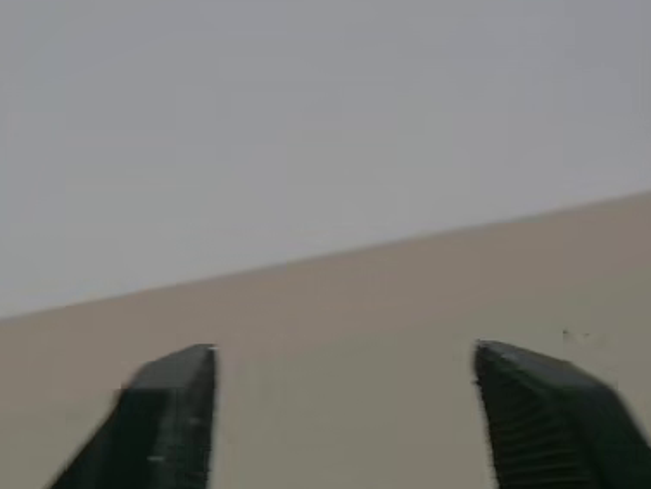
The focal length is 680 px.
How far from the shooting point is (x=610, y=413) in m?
0.074

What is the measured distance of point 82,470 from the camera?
0.064m

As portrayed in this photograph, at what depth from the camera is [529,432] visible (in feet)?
0.267

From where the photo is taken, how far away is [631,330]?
452mm

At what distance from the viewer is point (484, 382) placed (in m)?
0.101

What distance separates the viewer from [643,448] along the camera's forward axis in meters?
0.069

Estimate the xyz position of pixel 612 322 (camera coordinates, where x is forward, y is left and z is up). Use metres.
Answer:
(0.466, -0.193, -0.053)

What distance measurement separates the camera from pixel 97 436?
0.225 ft

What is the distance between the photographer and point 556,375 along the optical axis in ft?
0.270

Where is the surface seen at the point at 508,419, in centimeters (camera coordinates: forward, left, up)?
(8.9, -2.4, -2.3)

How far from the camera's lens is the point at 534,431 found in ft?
0.261
